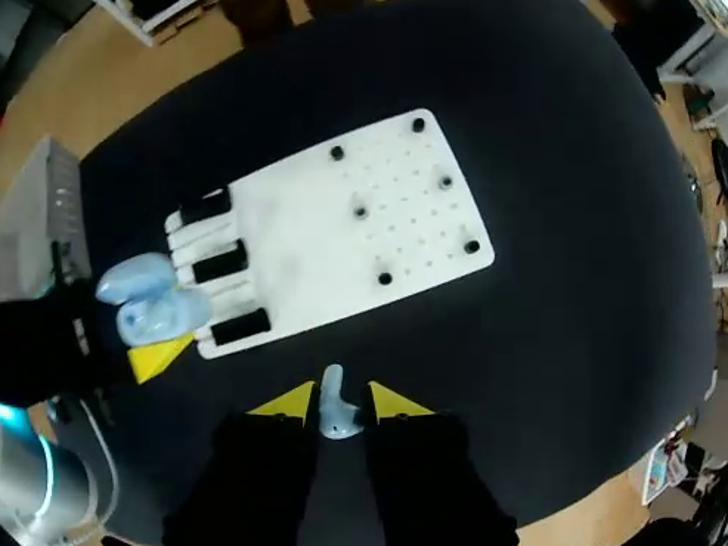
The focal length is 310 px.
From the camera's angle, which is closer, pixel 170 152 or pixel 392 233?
pixel 392 233

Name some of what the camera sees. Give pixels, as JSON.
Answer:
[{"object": "small light-blue earbud", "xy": [332, 408]}]

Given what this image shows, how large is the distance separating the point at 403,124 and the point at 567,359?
0.28m

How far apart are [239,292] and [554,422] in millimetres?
347

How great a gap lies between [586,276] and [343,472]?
31.8 cm

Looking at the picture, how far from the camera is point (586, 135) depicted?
0.26 meters

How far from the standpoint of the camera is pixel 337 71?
11.18 inches

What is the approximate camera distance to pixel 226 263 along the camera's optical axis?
0.844 feet

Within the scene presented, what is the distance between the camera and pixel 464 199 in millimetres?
265

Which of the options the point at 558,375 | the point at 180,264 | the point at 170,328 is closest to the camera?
the point at 170,328

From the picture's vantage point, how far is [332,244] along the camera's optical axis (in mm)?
273

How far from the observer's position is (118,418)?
11.56 inches

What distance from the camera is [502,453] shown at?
26.0 cm

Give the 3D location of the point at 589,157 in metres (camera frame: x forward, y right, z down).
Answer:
(0.260, 0.249, -0.127)

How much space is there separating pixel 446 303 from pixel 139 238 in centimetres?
34.3

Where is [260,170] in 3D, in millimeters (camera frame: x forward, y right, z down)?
(281, -100, -100)

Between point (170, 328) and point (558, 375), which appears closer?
point (170, 328)

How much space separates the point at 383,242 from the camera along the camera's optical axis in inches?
10.61
